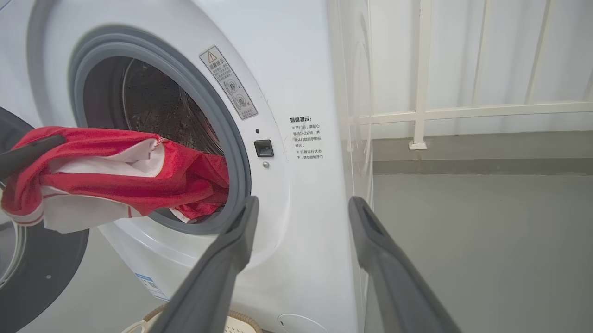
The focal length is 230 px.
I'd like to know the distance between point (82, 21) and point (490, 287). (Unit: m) About 0.876 m.
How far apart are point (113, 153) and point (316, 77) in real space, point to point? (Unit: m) About 0.236 m.
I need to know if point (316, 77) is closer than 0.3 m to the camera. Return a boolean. True
